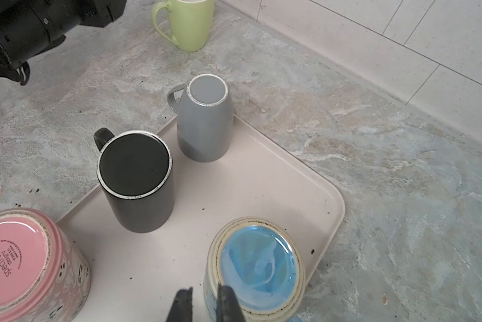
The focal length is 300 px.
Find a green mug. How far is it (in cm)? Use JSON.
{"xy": [189, 9], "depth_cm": 48.8}
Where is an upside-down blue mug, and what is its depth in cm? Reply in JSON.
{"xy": [258, 268], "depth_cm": 24.9}
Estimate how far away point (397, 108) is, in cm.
51.8
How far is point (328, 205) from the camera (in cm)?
40.9
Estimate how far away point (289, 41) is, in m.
0.602
